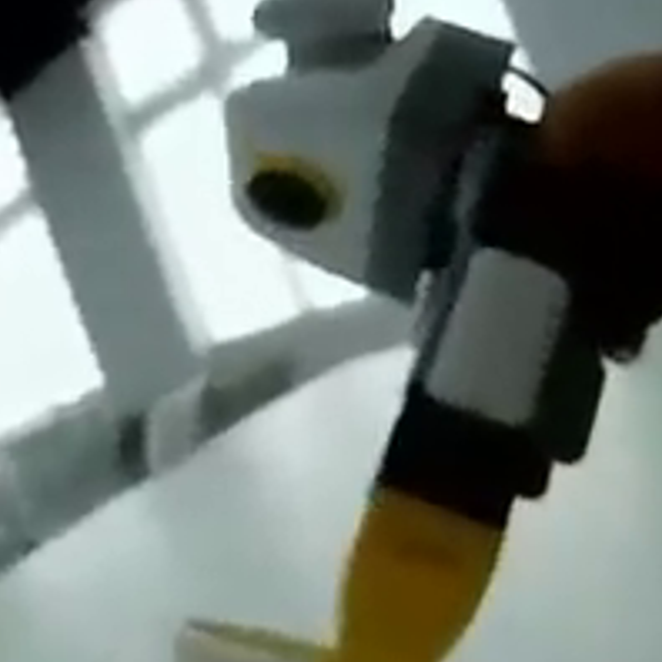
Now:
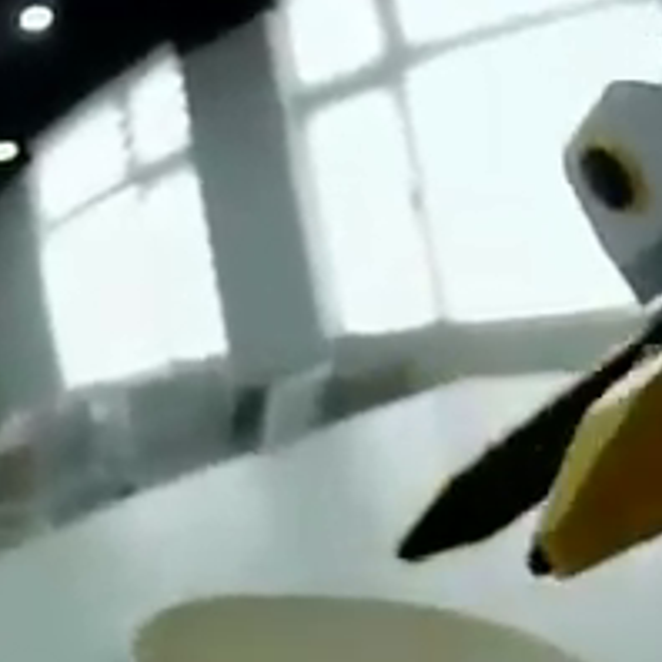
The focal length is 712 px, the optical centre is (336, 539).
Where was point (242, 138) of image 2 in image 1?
[80, 169]
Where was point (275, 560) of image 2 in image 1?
[179, 586]
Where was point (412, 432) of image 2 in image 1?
[299, 426]
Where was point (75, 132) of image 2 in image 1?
out of view
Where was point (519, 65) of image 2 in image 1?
hidden
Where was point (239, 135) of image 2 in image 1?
[76, 167]
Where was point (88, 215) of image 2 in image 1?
out of view
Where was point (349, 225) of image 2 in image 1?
[199, 235]
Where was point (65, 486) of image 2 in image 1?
out of view
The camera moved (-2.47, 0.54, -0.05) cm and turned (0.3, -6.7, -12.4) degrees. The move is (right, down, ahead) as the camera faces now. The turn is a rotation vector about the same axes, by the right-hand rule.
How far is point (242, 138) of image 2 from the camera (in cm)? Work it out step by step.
Match in image 1: (80, 169)
Lens distortion: too large to triangulate
Estimated depth ~ 299.0 cm
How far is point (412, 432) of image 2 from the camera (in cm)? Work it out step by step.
Match in image 1: (299, 426)
Lens distortion: small
Without the rotation = (299, 426) rotated by (-0.3, 6.7, 12.4) degrees = (407, 433)
Parallax in x = 407 - 412 = -5 px, too small to triangulate
Estimated depth ~ 145.9 cm
